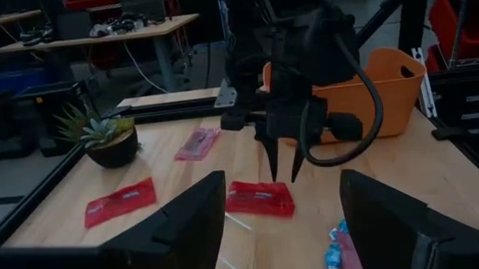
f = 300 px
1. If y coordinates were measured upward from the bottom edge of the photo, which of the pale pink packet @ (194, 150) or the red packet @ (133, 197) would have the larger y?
the pale pink packet
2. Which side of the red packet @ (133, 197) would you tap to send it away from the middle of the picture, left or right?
right
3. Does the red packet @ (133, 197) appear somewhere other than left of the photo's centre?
no
